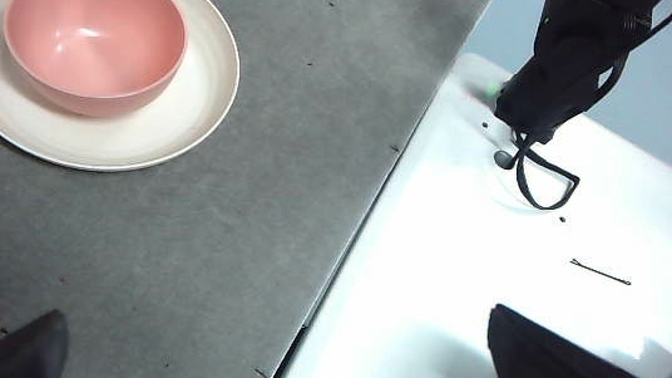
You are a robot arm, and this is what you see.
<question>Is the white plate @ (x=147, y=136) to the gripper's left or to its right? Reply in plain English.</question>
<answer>From the hand's current position, the white plate @ (x=147, y=136) is to the left.</answer>
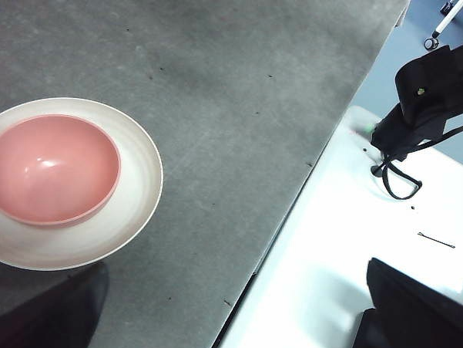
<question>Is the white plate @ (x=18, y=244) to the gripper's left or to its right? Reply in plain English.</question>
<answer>From the hand's current position, the white plate @ (x=18, y=244) is to the left.</answer>
